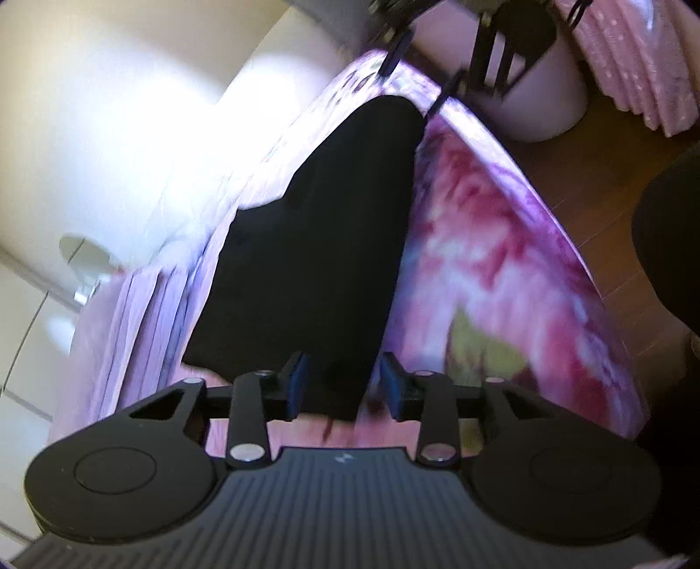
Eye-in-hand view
Compared to the spot at pixel (540, 425), how much farther from the lens is the spot at pixel (295, 32), in millimetres? Format: JSON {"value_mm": 650}
Tell me the distance between the camera and the spot at pixel (220, 165). Report lengths in millimetres. Format: JSON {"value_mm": 1012}
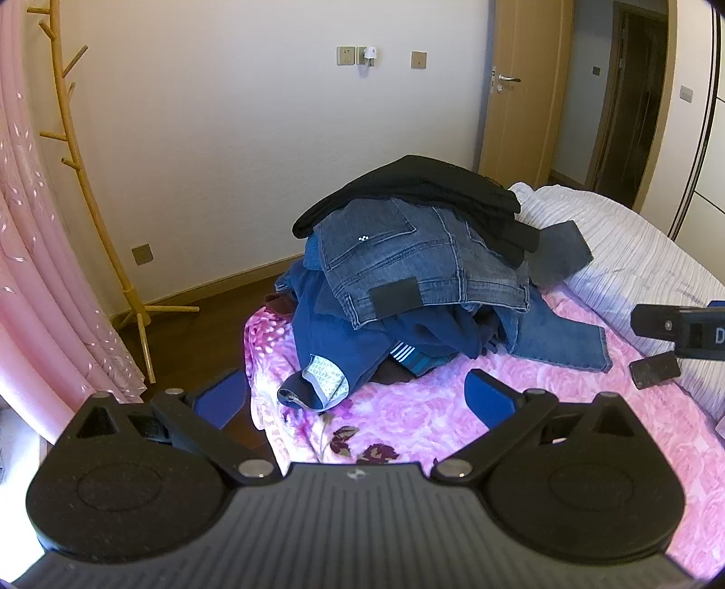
Compared to the spot at pixel (492, 326), how much farther from the lens is the spot at pixel (173, 158), in millimetres? Format: JSON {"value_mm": 498}
Tell me the distance between the camera and the spot at pixel (402, 115). Report lengths in millimetres. Format: JSON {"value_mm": 1534}
